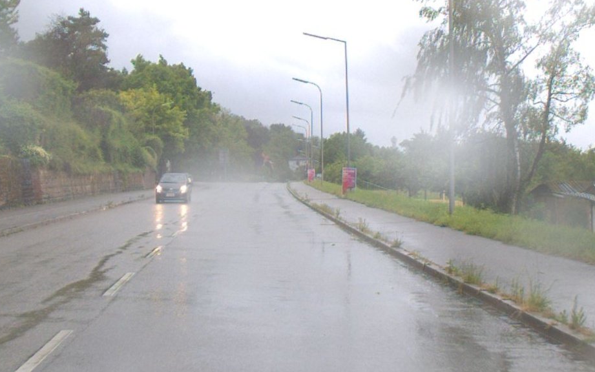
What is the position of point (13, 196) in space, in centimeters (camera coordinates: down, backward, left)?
(40, -4074, 1112)

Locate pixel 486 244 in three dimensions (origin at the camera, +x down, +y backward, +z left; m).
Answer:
(1.05, -19.86, -3.58)

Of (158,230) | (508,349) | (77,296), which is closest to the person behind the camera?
(508,349)

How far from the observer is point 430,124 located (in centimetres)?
4885

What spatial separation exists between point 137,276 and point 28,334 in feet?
18.3

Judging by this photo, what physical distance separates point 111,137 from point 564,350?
6820 cm

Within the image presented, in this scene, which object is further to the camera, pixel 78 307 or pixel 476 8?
pixel 476 8

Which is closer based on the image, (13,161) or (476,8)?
(13,161)

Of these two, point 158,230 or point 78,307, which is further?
point 158,230

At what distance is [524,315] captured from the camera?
444 inches

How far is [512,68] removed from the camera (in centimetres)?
4804

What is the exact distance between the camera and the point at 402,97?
5176cm

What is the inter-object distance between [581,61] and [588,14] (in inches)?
84.6

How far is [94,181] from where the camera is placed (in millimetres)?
61184

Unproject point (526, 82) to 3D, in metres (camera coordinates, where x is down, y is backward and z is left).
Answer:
(-4.58, -48.53, -10.61)

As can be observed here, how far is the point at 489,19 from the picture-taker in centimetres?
4716

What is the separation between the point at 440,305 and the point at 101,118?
5537 cm

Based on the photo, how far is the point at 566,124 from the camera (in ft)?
168

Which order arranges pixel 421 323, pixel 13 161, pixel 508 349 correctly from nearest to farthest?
pixel 508 349 → pixel 421 323 → pixel 13 161

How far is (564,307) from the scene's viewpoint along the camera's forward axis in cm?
1075

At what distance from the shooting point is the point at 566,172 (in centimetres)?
5510

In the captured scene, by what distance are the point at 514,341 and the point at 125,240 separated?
14.6 metres

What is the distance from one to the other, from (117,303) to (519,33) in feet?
129
